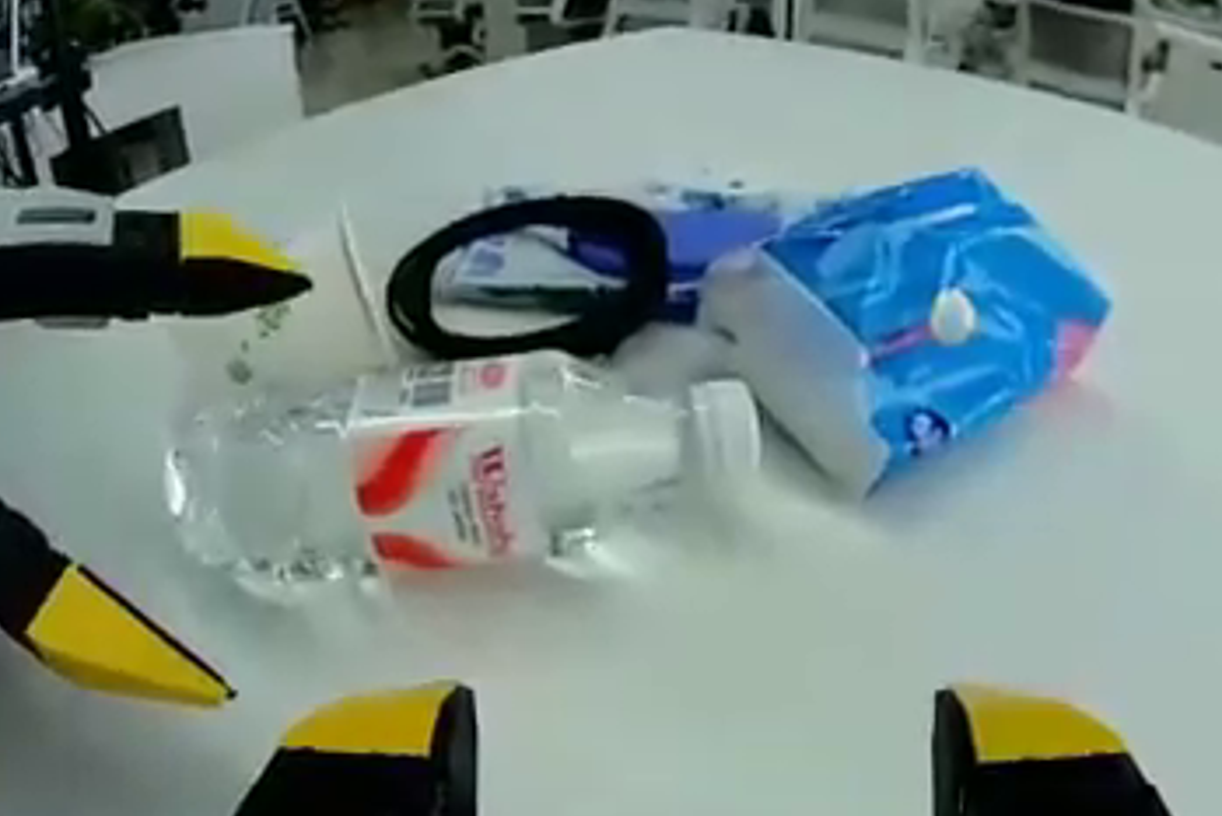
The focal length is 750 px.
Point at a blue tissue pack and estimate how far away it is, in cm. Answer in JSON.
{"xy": [915, 309], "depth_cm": 24.6}
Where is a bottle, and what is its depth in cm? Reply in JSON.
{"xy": [477, 460], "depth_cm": 20.1}
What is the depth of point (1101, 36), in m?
2.138
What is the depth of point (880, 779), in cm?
16.7
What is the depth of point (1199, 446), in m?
0.274
